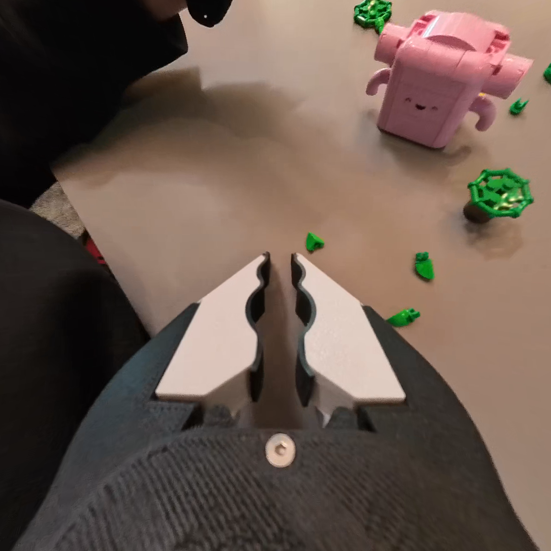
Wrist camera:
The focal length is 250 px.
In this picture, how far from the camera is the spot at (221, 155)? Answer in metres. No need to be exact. 0.19 metres
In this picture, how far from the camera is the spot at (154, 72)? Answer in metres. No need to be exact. 0.22 metres
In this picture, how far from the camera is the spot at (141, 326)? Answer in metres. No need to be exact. 0.16 metres
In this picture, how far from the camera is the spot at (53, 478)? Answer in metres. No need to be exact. 0.10 metres
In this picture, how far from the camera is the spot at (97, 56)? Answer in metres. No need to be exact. 0.17 metres
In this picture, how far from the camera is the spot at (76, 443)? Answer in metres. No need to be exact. 0.06 metres
